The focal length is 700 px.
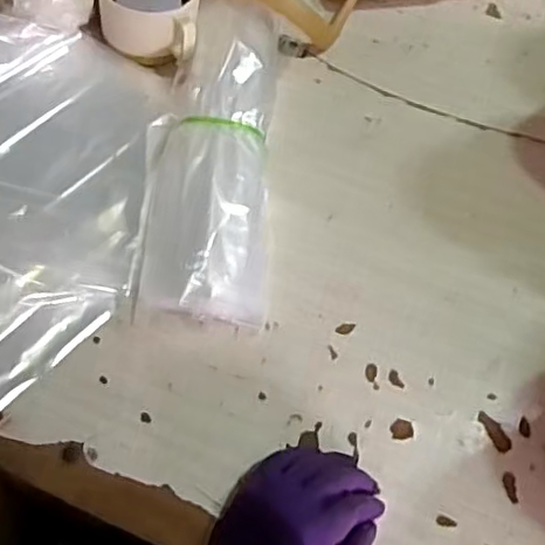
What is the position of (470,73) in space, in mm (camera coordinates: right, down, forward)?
(221, -227, 811)

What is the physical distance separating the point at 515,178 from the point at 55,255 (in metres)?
0.470

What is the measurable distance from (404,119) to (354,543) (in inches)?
17.05

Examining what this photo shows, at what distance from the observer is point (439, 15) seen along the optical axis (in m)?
0.847

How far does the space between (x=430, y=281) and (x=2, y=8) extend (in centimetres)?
50.1

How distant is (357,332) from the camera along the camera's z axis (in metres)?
0.635

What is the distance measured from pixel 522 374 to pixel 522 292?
0.083 m

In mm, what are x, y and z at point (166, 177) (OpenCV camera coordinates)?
(-99, -89, 639)

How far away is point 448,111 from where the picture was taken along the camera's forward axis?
77.7 cm

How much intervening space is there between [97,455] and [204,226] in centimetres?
20.7

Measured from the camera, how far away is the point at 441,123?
0.767 meters

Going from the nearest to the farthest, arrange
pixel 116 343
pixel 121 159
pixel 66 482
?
pixel 66 482 → pixel 116 343 → pixel 121 159

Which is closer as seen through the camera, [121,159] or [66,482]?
[66,482]

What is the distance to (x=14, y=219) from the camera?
0.602m

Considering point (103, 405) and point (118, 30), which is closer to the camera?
point (103, 405)

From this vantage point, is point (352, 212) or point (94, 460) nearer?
point (94, 460)

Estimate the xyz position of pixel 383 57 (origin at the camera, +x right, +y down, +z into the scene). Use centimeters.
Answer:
(12.3, -24.5, 80.1)

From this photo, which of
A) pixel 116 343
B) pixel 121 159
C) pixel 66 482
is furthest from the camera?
pixel 121 159

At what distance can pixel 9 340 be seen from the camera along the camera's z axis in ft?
1.854

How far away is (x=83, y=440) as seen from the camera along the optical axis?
1.793 feet

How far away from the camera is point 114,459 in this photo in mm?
546

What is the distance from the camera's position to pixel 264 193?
65.9 centimetres

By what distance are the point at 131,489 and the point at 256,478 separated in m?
0.097
